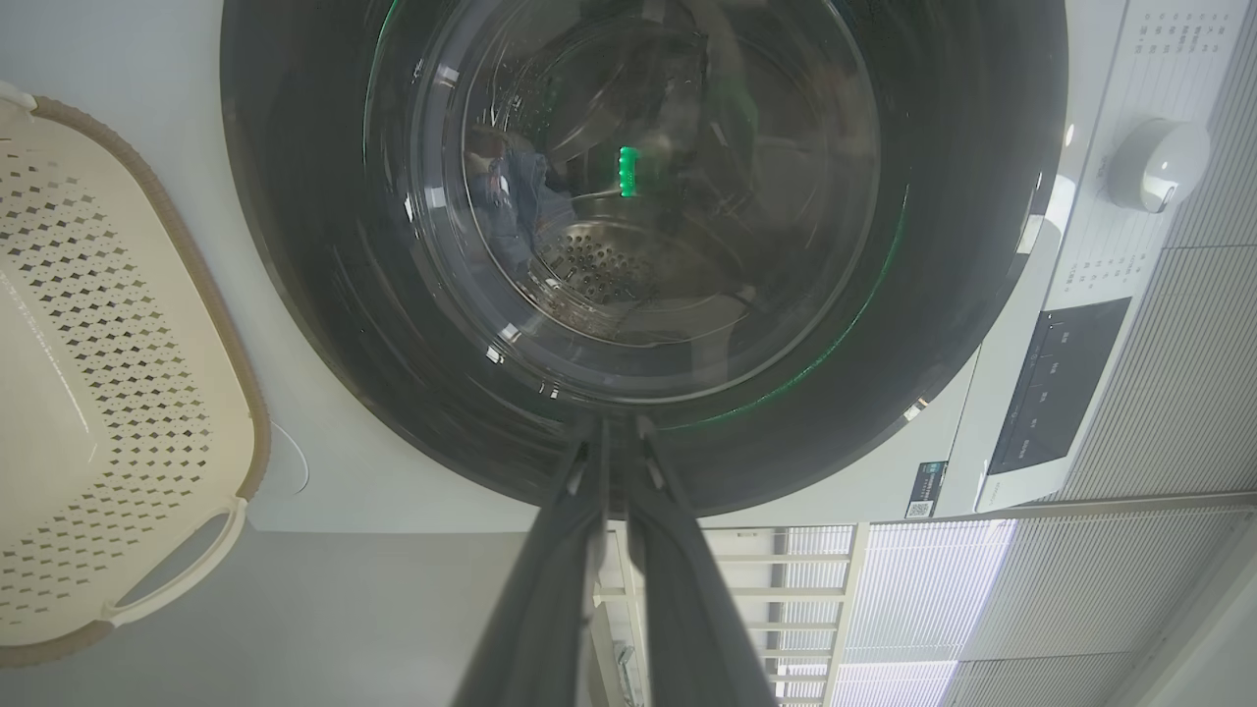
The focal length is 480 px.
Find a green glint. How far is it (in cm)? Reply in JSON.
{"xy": [626, 150], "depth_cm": 35.2}
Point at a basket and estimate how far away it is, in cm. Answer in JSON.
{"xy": [133, 413], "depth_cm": 37.6}
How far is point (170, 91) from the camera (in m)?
0.32
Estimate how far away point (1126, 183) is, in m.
0.32
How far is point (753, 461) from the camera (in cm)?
37.0
